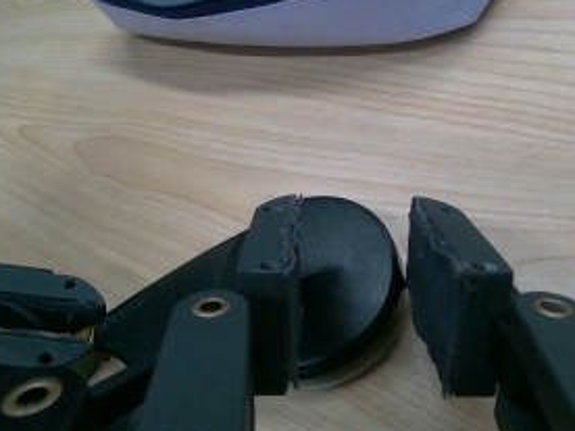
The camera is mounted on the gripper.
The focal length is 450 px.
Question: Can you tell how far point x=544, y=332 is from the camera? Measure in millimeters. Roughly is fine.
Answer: 61 millimetres

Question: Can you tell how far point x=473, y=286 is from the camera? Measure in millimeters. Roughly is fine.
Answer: 67 millimetres

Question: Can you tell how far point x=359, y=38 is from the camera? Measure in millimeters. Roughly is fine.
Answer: 169 millimetres

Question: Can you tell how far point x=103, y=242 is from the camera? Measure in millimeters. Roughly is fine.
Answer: 178 millimetres

